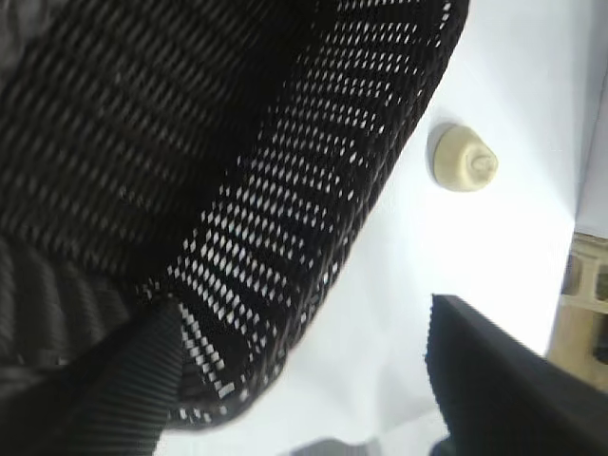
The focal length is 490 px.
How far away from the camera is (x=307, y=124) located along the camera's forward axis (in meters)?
0.31

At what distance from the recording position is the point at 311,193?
0.28 m

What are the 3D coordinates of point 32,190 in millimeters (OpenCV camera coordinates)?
(-144, -13, 258)

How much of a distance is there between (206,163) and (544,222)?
45.1 cm

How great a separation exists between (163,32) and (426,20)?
151mm

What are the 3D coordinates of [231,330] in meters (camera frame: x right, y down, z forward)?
(-0.042, 0.062, 0.266)

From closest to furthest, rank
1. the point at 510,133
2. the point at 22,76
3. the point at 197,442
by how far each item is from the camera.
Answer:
1. the point at 22,76
2. the point at 197,442
3. the point at 510,133

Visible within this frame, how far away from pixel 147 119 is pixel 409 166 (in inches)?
9.12

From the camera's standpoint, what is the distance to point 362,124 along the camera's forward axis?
28.4 centimetres

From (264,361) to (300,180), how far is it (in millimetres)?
106

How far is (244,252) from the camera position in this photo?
0.951 feet

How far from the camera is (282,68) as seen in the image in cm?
33.5

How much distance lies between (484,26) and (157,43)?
0.30 meters

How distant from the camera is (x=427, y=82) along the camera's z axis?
0.28 meters

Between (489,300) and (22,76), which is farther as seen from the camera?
(489,300)

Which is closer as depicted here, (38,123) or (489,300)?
(38,123)

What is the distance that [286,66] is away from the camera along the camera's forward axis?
1.105ft

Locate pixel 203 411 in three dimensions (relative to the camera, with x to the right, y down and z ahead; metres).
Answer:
(-0.049, 0.090, 0.227)

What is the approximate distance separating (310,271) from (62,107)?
155 mm

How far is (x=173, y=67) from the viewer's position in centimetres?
29.0

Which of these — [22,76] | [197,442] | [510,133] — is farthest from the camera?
[510,133]

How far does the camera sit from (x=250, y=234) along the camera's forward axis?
0.29 metres

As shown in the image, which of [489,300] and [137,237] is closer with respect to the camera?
[137,237]
